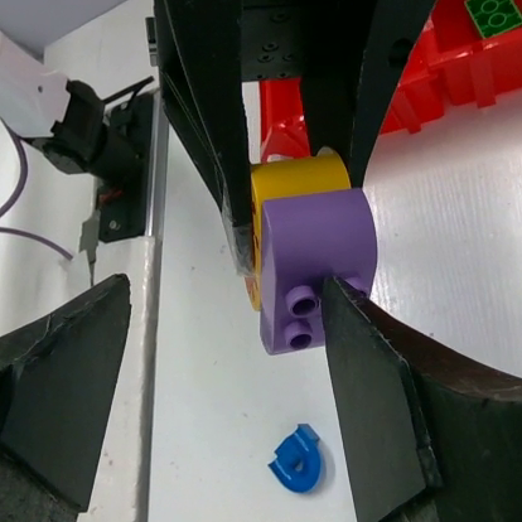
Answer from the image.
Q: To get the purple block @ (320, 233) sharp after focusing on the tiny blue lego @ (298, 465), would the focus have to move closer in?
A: yes
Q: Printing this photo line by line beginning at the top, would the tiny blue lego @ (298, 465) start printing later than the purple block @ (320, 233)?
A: yes
